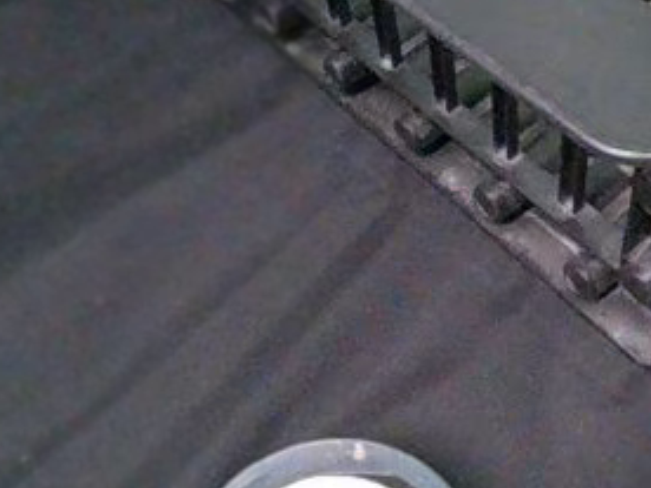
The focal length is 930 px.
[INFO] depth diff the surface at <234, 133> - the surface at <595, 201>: 4.7 centimeters
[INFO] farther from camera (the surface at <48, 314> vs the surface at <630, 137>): The surface at <48, 314>
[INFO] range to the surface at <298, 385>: 22.3 centimeters
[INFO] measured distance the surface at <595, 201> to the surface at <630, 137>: 9.2 centimeters
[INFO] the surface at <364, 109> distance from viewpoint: 26.6 centimeters
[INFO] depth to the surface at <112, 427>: 22.6 centimeters
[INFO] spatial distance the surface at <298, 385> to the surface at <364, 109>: 8.6 centimeters
